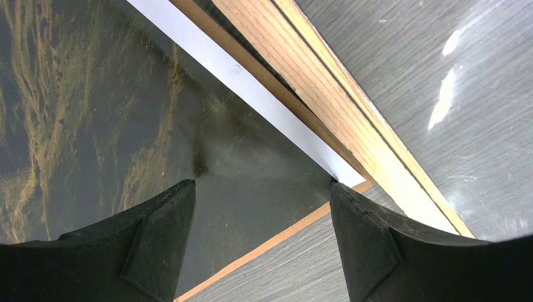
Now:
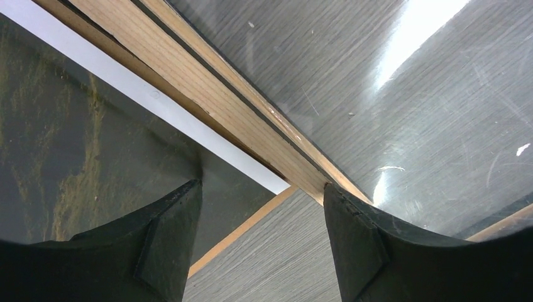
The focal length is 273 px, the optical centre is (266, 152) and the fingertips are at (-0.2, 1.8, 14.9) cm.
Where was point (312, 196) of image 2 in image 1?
[392, 195]
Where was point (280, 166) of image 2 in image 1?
[363, 157]
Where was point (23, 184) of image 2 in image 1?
[101, 153]
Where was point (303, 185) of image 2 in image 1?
[384, 181]
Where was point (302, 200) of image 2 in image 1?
[376, 197]
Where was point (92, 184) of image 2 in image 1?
[161, 160]
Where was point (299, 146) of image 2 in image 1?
[386, 137]
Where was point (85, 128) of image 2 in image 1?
[162, 101]
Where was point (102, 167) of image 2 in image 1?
[173, 143]
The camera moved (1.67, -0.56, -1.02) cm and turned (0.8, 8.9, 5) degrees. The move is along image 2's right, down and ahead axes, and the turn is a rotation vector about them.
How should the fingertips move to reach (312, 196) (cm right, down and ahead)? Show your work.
Same point in image 1: (392, 195)
Lens distortion: small
With the camera's turn undone = (392, 195) rotated by (-0.8, -8.9, -5) degrees = (347, 188)
Disparity in x = 347 - 312 = 35 px
Pixels from centre = 347 - 266 = 81 px
Depth = (focal length * move right - pixels from centre * move ahead) / disparity = (273 * 1.67 - 81 * (-1.02)) / 35 = (455.91 - (-82.62)) / 35 = 538.53 / 35 = 15.4 cm
Right of the camera = (x - centre x) * depth / focal length = (312 - 266) * 15.4 / 273 = 2.6 cm
Down from the camera = (y - centre y) * depth / focal length = (196 - 152) * 15.4 / 273 = 2.5 cm
From the fingertips = (right, down, depth) - fingertips = (2.6, 2.5, 15.4) - (-0.2, 1.8, 14.9) = (2.8, 0.7, 0.5) cm
Between the fingers? maybe
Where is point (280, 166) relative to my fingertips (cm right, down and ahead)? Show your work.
Same point in image 1: (363, 157)
Lens distortion: small
With the camera's turn undone = (363, 157) rotated by (-0.8, -8.9, -5) degrees = (318, 154)
Disparity in x = 318 - 280 = 38 px
Pixels from centre = 318 - 266 = 52 px
Depth = (focal length * move right - pixels from centre * move ahead) / disparity = (273 * 1.67 - 52 * (-1.02)) / 38 = (455.91 - (-53.04)) / 38 = 508.95 / 38 = 13.4 cm
Right of the camera = (x - centre x) * depth / focal length = (280 - 266) * 13.4 / 273 = 0.7 cm
Down from the camera = (y - centre y) * depth / focal length = (166 - 152) * 13.4 / 273 = 0.7 cm
From the fingertips = (right, down, depth) - fingertips = (0.7, 0.7, 13.4) - (-0.2, 1.8, 14.9) = (0.9, -1.1, -1.5) cm
Between the fingers? no
